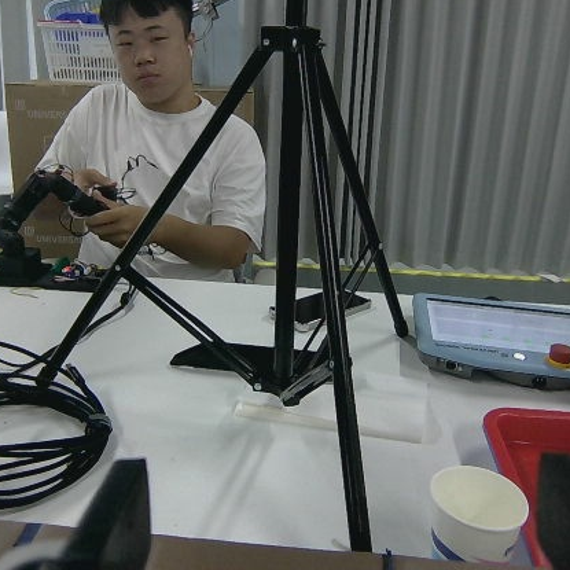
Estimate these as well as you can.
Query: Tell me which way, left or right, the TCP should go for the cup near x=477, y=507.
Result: right
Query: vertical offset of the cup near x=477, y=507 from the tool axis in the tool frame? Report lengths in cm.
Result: down 17.5 cm
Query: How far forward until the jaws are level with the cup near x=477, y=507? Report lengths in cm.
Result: approximately 29.7 cm
